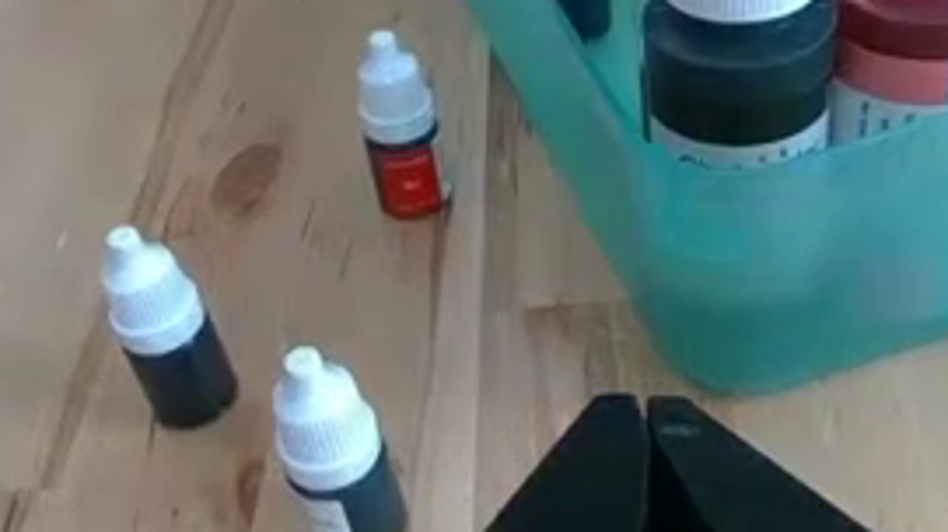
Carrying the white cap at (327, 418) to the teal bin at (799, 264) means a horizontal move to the right in the frame.
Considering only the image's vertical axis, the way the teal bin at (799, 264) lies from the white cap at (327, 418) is up.
